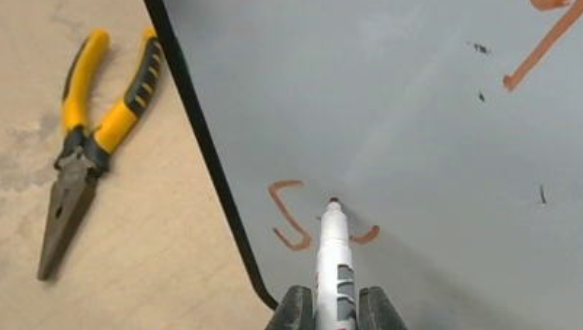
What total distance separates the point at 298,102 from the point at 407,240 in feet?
0.199

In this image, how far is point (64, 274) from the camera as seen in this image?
0.337m

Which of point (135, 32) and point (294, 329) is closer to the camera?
point (294, 329)

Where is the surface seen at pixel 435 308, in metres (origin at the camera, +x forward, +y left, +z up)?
(0.225, -0.053, -0.053)

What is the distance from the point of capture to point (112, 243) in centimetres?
33.8

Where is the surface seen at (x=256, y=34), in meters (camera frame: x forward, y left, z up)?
(0.173, 0.009, 0.034)

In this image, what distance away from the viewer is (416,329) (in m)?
0.237

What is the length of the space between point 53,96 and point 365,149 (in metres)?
0.284

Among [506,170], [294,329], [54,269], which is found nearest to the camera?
[294,329]

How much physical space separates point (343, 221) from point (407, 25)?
0.200 feet

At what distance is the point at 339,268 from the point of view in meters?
0.158

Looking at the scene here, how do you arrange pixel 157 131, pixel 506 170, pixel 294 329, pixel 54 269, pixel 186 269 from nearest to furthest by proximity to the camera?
pixel 294 329 → pixel 506 170 → pixel 186 269 → pixel 54 269 → pixel 157 131

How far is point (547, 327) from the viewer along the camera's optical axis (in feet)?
0.694

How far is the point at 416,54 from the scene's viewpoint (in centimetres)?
16.1

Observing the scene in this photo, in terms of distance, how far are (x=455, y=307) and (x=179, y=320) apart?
14.0 cm

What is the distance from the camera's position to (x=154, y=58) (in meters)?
0.387

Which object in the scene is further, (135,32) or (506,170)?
(135,32)

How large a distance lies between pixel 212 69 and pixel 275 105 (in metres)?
0.020

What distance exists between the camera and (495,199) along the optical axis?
0.599 feet

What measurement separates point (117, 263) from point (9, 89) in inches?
6.60

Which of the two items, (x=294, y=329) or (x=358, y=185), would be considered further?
(x=358, y=185)

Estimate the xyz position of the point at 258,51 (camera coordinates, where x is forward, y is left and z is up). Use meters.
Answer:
(0.176, 0.009, 0.030)

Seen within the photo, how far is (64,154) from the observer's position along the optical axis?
364mm
